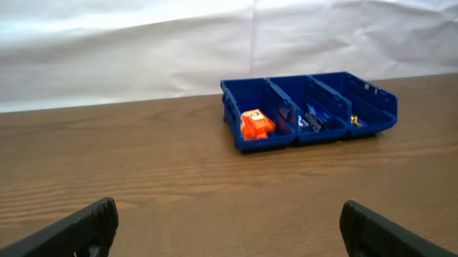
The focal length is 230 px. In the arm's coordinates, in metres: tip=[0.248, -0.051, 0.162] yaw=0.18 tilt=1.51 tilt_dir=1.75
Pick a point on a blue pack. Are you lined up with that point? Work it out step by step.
Blue pack: pixel (326, 107)
Going straight down, the gripper lands: below the image
Gap right in the image: about 0.179 m
Gap up in the image: about 0.359 m
Image right, in the arm's axes = (cos(yaw), sin(yaw)) = (cos(0.18), sin(0.18)) = (0.984, 0.179)
Image up, in the arm's axes = (-sin(yaw), cos(yaw)) = (-0.179, 0.984)
Move = gap right * image right + gap up * image up = 0.179 * (0.984, 0.179) + 0.359 * (-0.179, 0.984) = (0.112, 0.385) m
New position = tip + move = (0.248, -0.051) + (0.112, 0.385) = (0.360, 0.334) m
Distance to move = sqrt(0.112^2 + 0.385^2) = 0.401 m
Lined up (within 0.02 m)? 0.401 >= 0.02, so no
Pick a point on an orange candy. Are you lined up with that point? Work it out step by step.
Orange candy: pixel (256, 126)
Going straight down, the gripper lands: below the image
Gap right in the image: about 0.039 m
Gap up in the image: about 0.293 m
Image right, in the arm's axes = (cos(yaw), sin(yaw)) = (cos(0.18), sin(0.18)) = (0.984, 0.179)
Image up, in the arm's axes = (-sin(yaw), cos(yaw)) = (-0.179, 0.984)
Move = gap right * image right + gap up * image up = 0.039 * (0.984, 0.179) + 0.293 * (-0.179, 0.984) = (-0.014, 0.295) m
New position = tip + move = (0.248, -0.051) + (-0.014, 0.295) = (0.234, 0.244) m
Distance to move = sqrt((-0.014)^2 + 0.295^2) = 0.295 m
Lined up (within 0.02 m)? 0.295 >= 0.02, so no
